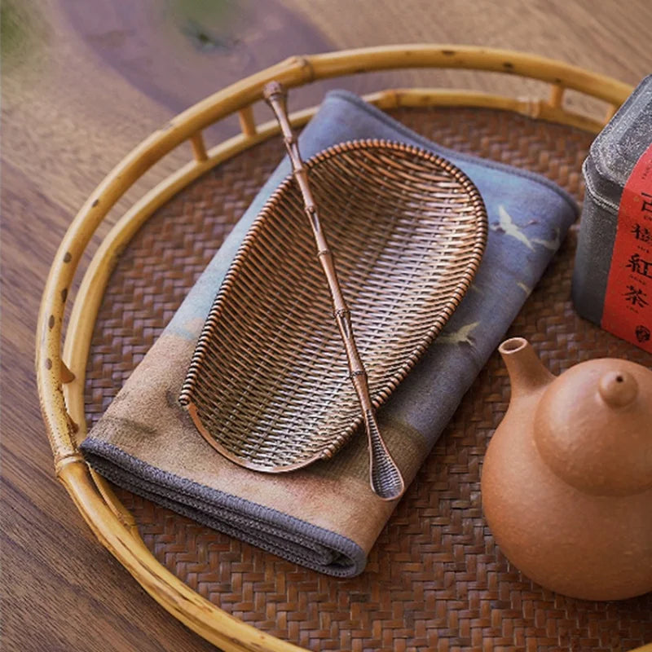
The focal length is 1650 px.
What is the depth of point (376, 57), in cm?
61.7
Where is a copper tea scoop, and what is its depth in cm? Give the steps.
Pixel: (289, 303)
Opposite edges: (244, 466), (420, 150)
Size in the image = sqrt((420 - 244)^2 + (466 - 150)^2) = 362 px
Real size: about 12.5 cm
Depth = focal length * real size / size in the image = 1650 * 12.5 / 362 = 57.0 cm
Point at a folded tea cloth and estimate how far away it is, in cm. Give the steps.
Pixel: (411, 413)
Opposite edges: (179, 511), (546, 181)
Size in the image = sqrt((546 - 179)^2 + (511 - 181)^2) = 494 px
Real size: about 16.4 cm
Depth = focal length * real size / size in the image = 1650 * 16.4 / 494 = 54.8 cm
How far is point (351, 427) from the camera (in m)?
0.53
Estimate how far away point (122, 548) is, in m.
0.53
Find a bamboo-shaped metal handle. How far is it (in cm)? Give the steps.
Pixel: (341, 313)
Opposite edges: (273, 81), (394, 499)
Size in the image = sqrt((394 - 273)^2 + (499 - 81)^2) = 435 px
Real size: about 14.2 cm
Depth = focal length * real size / size in the image = 1650 * 14.2 / 435 = 53.9 cm
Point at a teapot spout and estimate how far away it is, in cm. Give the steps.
Pixel: (523, 367)
Opposite edges: (509, 339), (535, 390)
Size in the image = sqrt((535 - 509)^2 + (390 - 339)^2) = 57 px
Real size: about 1.8 cm
Depth = focal length * real size / size in the image = 1650 * 1.8 / 57 = 52.1 cm
